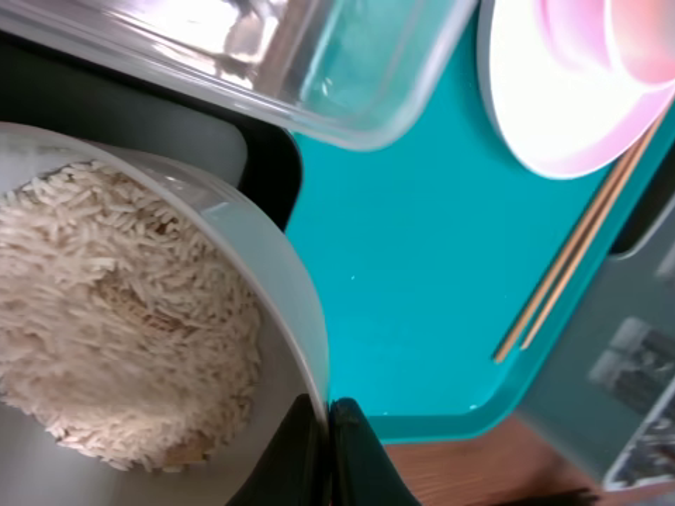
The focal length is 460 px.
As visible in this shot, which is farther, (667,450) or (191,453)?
(667,450)

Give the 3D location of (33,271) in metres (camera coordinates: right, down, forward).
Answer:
(-0.079, 0.005, 0.115)

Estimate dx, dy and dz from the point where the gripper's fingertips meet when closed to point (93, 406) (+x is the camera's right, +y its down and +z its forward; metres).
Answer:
(-0.068, 0.011, 0.035)

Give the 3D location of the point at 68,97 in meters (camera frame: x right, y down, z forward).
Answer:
(-0.104, -0.060, 0.172)

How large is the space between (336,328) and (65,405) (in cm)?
17.7

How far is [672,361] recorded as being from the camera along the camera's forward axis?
0.335 m

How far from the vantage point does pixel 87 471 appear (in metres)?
0.129

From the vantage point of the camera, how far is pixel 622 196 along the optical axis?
363mm

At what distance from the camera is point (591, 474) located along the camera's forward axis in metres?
0.362

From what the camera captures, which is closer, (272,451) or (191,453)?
(272,451)

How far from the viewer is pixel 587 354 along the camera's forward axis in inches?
14.86

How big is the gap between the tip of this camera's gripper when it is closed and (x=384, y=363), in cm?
23.5

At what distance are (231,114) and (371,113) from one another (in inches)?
3.59

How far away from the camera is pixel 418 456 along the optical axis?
398mm

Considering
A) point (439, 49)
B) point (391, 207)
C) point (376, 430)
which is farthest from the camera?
point (376, 430)

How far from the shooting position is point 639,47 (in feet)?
0.754

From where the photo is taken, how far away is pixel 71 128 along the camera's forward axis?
0.177 m

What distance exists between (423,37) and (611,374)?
342 mm

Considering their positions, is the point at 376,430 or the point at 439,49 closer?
the point at 439,49

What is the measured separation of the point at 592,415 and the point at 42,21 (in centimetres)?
42.1

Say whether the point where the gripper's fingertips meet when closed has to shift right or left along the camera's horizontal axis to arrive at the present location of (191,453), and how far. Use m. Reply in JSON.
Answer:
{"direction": "left", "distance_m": 0.041}

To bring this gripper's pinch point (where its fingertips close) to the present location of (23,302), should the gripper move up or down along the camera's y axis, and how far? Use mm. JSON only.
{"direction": "up", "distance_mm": 21}

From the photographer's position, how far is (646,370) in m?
0.346

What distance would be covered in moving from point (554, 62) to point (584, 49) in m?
0.028

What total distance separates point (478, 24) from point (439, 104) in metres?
0.044

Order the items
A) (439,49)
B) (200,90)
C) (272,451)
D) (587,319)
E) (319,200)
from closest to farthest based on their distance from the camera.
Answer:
(272,451) → (200,90) → (439,49) → (319,200) → (587,319)

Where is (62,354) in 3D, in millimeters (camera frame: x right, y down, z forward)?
(-76, 28, 124)
